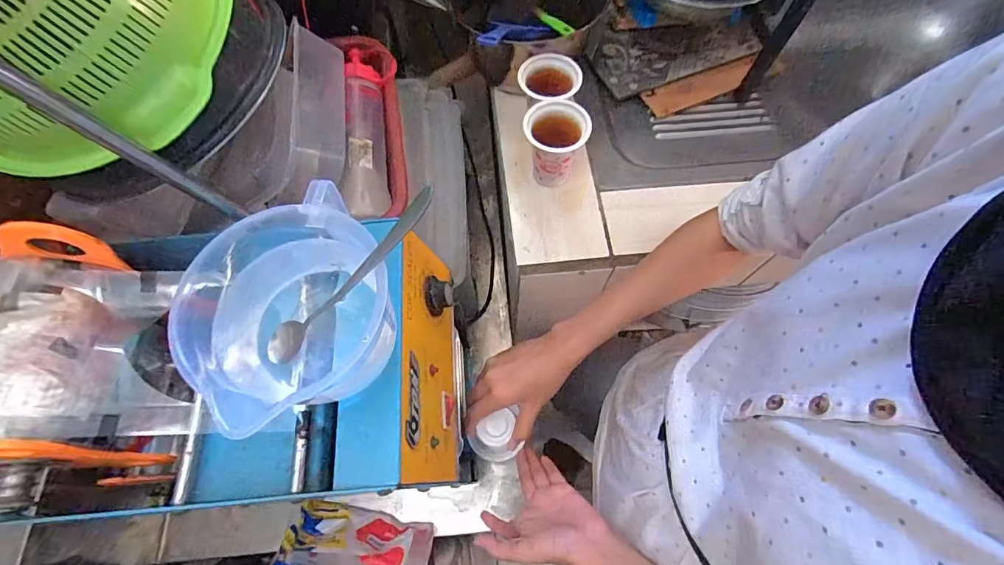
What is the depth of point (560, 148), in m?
0.466
